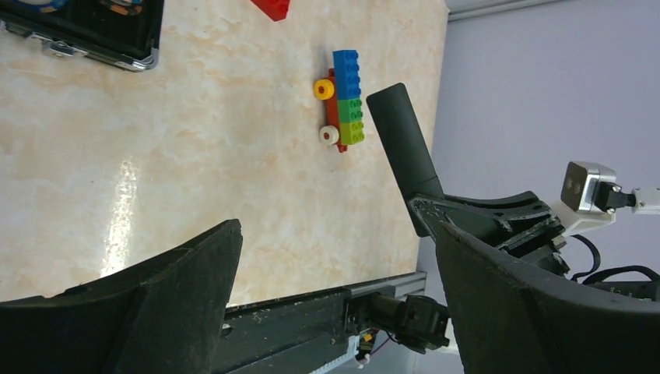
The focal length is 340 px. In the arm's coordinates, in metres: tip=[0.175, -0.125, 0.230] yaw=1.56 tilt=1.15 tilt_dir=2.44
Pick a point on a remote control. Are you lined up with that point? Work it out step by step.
Remote control: at (401, 140)
Spot straight below the gripper: (116, 195)
Gap right in the image ≈ 0.176 m
Gap up in the image ≈ 0.048 m
Image right, in the arm's axes = (cos(yaw), sin(yaw)) = (cos(1.56), sin(1.56)) = (0.011, 1.000)
Image up, in the arm's axes = (-sin(yaw), cos(yaw)) = (-1.000, 0.011)
Move = gap right × image right + gap up × image up = 0.176 × (0.011, 1.000) + 0.048 × (-1.000, 0.011) = (-0.046, 0.177) m
Goal = tip + move = (0.175, -0.125) + (-0.046, 0.177) = (0.129, 0.052) m
Distance to move = √((-0.046)² + 0.177²) = 0.183 m
Lined up (within 0.02 m)? 0.183 ≥ 0.02, so no
